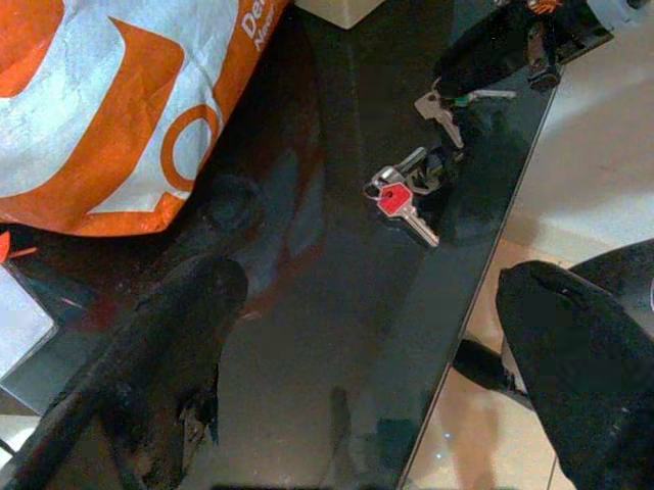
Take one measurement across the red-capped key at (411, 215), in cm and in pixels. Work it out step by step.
True size ≈ 5.4 cm
Endpoints: (382, 186), (439, 243)
Size in the image = √((439 − 382)² + (243 − 186)²) = 81 px
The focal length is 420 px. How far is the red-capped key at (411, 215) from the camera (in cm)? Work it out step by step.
Depth = focal length × true size / size in the image = 420 × 5.4 / 81 = 28.0 cm
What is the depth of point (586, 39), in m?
0.211
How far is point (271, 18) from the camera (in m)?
0.315
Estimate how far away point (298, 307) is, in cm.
26.7
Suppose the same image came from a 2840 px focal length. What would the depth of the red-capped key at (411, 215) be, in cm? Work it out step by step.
Depth = focal length × true size / size in the image = 2840 × 5.4 / 81 = 189.3 cm
